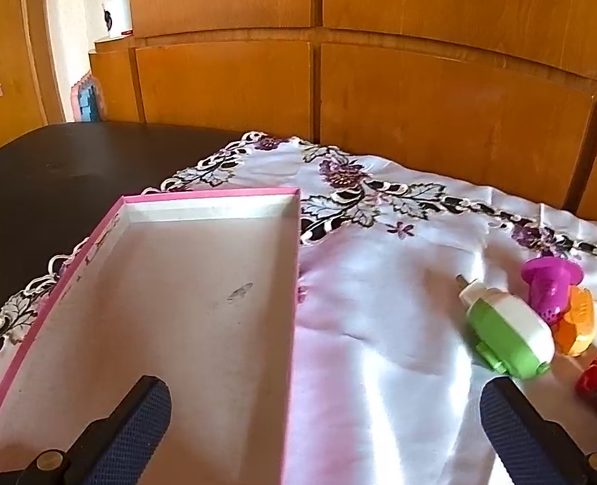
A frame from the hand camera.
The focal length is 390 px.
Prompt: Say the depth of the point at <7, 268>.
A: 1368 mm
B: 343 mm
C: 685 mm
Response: B: 343 mm

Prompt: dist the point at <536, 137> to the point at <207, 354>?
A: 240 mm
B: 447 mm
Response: B: 447 mm

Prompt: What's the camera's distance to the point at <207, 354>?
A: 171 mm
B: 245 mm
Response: B: 245 mm

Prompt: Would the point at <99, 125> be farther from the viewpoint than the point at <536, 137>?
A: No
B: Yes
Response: B: Yes

